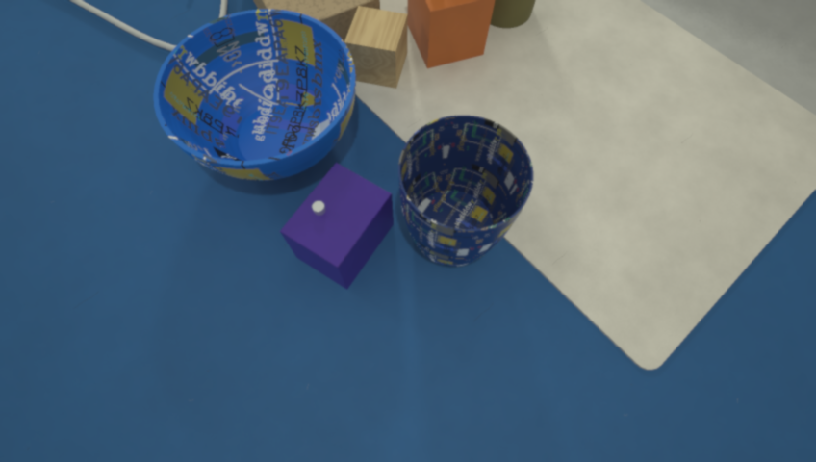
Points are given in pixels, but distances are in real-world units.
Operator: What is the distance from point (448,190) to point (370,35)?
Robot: 0.155 metres
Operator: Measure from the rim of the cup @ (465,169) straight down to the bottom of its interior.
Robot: 0.086 metres
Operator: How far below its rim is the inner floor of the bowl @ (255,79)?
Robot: 0.070 metres
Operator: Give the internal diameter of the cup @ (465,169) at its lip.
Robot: 0.083 metres
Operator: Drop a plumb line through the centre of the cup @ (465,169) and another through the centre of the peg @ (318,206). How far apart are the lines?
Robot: 0.099 metres
